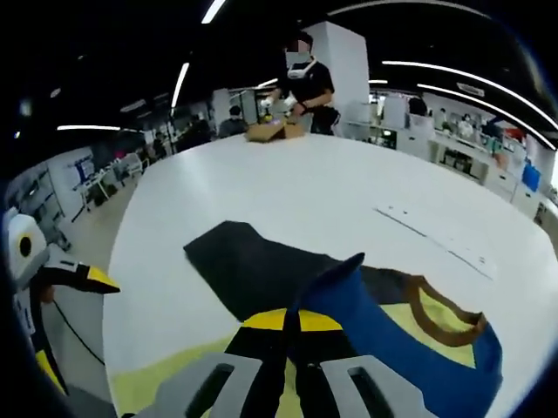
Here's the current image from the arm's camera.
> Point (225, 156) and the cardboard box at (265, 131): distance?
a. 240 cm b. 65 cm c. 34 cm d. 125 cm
c
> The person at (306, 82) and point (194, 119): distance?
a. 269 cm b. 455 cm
b
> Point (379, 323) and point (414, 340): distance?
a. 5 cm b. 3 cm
a
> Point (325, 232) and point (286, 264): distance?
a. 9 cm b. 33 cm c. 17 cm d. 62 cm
a
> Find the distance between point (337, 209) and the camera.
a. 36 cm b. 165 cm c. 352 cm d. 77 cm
a
